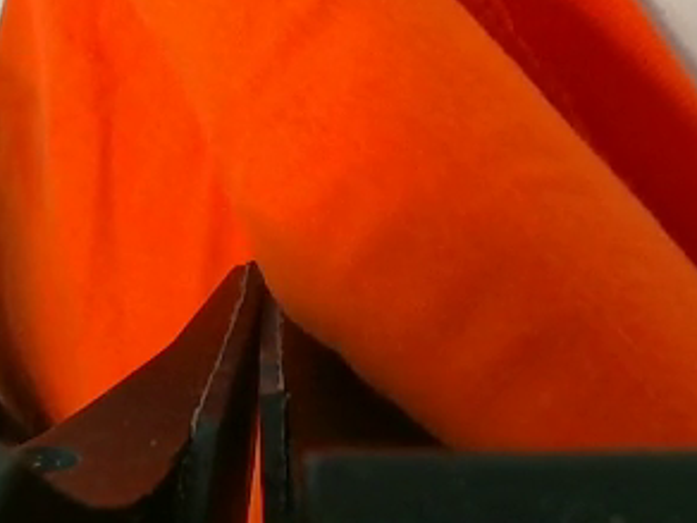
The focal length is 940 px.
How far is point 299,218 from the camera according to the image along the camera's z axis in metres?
0.115

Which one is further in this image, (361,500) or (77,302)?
(77,302)

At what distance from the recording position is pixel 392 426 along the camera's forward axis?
8.5 centimetres

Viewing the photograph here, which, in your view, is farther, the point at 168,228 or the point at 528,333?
the point at 168,228

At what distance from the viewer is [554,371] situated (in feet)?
0.320

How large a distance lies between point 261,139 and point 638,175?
0.158 feet

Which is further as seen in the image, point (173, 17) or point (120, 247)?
point (120, 247)

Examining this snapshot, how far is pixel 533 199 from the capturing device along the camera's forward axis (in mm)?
102

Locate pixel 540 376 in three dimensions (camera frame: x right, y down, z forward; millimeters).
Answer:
(20, 12, 98)

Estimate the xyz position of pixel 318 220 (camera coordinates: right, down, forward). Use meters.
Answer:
(-0.004, -0.005, 0.113)

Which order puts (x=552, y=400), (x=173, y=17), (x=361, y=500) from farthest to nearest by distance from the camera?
(x=173, y=17) > (x=552, y=400) > (x=361, y=500)

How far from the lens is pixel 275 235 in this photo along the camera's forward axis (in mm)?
117

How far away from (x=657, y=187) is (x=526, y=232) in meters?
0.026

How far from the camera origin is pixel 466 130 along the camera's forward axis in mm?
107

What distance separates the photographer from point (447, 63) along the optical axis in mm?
112

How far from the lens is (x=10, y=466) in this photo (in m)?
0.034

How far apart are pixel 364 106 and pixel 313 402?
40 mm

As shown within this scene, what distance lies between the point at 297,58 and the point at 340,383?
0.045m

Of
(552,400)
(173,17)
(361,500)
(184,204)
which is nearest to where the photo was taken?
(361,500)

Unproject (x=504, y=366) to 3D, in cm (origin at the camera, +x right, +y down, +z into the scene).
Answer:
(1.6, 1.1, 10.0)

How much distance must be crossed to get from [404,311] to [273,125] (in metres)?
0.031

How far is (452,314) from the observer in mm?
103
